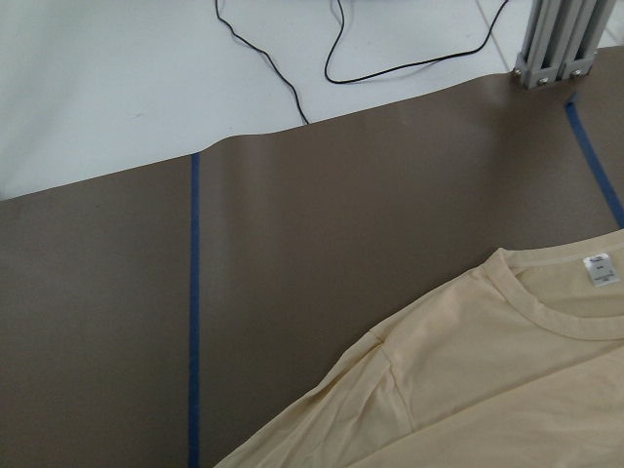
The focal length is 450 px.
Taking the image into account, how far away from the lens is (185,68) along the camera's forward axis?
764 mm

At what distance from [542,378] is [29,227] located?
0.57 meters

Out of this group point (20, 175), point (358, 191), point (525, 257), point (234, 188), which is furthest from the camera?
point (20, 175)

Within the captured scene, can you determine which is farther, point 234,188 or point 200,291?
point 234,188

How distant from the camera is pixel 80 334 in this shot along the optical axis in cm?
45.9

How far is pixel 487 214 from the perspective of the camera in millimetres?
420

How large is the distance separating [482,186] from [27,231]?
51.6cm

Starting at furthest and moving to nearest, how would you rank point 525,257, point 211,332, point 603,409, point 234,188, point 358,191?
point 234,188 → point 358,191 → point 211,332 → point 525,257 → point 603,409

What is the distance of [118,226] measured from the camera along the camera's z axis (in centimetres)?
51.1

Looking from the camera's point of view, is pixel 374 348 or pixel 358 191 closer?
pixel 374 348

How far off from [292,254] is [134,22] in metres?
0.67

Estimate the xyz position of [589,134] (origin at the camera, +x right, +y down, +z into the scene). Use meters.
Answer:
(0.265, -0.095, 0.432)

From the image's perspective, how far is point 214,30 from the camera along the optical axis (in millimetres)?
792

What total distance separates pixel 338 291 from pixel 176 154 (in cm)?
38.8

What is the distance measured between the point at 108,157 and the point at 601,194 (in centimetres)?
66.1

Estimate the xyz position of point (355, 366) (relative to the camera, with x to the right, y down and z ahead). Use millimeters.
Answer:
(36, 113, 381)

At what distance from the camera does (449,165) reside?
1.480 ft

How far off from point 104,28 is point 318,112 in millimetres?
508

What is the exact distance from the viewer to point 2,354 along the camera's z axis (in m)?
0.47

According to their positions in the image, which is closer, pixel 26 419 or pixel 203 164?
pixel 26 419

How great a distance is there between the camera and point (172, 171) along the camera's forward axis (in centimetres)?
52.9

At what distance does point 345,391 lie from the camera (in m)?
0.37

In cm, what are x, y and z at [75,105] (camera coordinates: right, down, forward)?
(-41.3, -22.1, 78.3)
